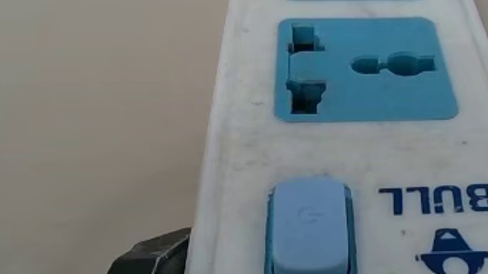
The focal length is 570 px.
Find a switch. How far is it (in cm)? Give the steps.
Pixel: (310, 236)
Edge pixels: (270, 231), (348, 231)
Size in pixels = 348 − 270 = 78 px
Actual size ≈ 1.1 cm
Distance = focal length × actual size / size in pixels = 570 × 1.1 / 78 = 8.0 cm
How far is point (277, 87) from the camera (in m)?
0.104
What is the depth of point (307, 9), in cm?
12.2
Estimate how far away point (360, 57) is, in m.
0.110
